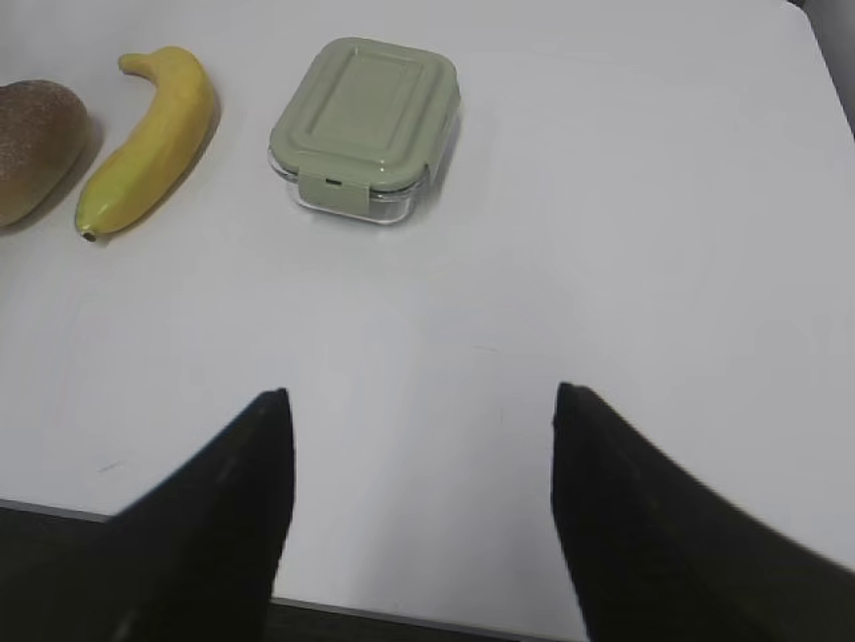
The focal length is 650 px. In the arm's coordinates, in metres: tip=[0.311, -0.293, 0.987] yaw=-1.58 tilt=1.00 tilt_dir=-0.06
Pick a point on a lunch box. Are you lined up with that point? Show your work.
Lunch box: at (362, 114)
Going straight down, the gripper lands at: (382, 612)
Error right in the picture ≈ -0.022 m
Error up in the picture ≈ 0.291 m
Picture right, in the arm's axes = (cos(yaw), sin(yaw)) = (cos(-1.58), sin(-1.58)) = (-0.009, -1.000)
Picture up, in the arm's axes = (-sin(yaw), cos(yaw)) = (1.000, -0.009)
Move = error right × picture right + error up × picture up = -0.022 × (-0.009, -1.000) + 0.291 × (1.000, -0.009) = (0.291, 0.019) m
Goal = tip + move = (0.311, -0.293) + (0.291, 0.019) = (0.602, -0.274) m
Distance to move = √(0.291² + 0.019²) = 0.292 m
Lined up (within 0.02 m)? 0.292 ≥ 0.02, so no
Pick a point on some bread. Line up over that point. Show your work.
Bread: at (34, 141)
Going straight down, the gripper lands at: (382, 612)
Error right in the picture ≈ -0.224 m
Error up in the picture ≈ 0.266 m
Picture right, in the arm's axes = (cos(yaw), sin(yaw)) = (cos(-1.58), sin(-1.58)) = (-0.009, -1.000)
Picture up, in the arm's axes = (-sin(yaw), cos(yaw)) = (1.000, -0.009)
Move = error right × picture right + error up × picture up = -0.224 × (-0.009, -1.000) + 0.266 × (1.000, -0.009) = (0.268, 0.222) m
Goal = tip + move = (0.311, -0.293) + (0.268, 0.222) = (0.579, -0.071) m
Distance to move = √(0.268² + 0.222²) = 0.348 m
Lined up already (within 0.02 m)? 0.348 ≥ 0.02, so no
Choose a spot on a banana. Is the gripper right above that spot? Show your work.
Banana: at (148, 135)
Going straight down, the gripper lands at: (382, 612)
Error right in the picture ≈ -0.163 m
Error up in the picture ≈ 0.289 m
Picture right, in the arm's axes = (cos(yaw), sin(yaw)) = (cos(-1.58), sin(-1.58)) = (-0.009, -1.000)
Picture up, in the arm's axes = (-sin(yaw), cos(yaw)) = (1.000, -0.009)
Move = error right × picture right + error up × picture up = -0.163 × (-0.009, -1.000) + 0.289 × (1.000, -0.009) = (0.290, 0.160) m
Goal = tip + move = (0.311, -0.293) + (0.290, 0.160) = (0.601, -0.133) m
Distance to move = √(0.290² + 0.160²) = 0.331 m
Lined up (within 0.02 m)? 0.331 ≥ 0.02, so no
